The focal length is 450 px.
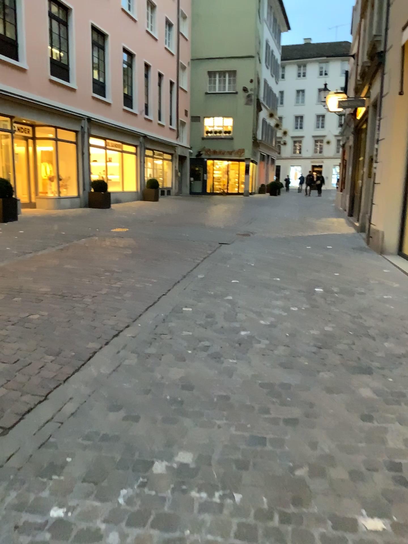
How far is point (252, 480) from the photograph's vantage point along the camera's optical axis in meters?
1.91

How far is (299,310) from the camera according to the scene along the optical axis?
14.5 ft

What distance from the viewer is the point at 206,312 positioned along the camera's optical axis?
4367 mm

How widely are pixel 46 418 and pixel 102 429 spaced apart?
0.33m

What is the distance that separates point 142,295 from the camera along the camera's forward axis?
4902 mm

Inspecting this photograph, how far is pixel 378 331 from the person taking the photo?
12.4 feet

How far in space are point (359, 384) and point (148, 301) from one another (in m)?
2.44

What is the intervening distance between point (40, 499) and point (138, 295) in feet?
10.3

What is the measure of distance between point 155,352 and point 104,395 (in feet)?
2.39

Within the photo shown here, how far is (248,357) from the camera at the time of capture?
326cm

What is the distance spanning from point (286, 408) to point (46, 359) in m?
1.68

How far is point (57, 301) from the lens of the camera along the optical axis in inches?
175

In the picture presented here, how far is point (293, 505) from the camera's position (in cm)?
175

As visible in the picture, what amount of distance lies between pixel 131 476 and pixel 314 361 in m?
1.66

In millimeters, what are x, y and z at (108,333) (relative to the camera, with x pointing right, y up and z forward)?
(-779, -556, 3721)

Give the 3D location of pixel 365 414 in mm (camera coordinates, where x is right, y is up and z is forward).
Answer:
(879, -804, 2451)

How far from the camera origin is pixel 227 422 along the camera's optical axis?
7.76ft

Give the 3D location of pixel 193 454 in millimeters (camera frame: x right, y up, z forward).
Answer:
(-45, -874, 2096)
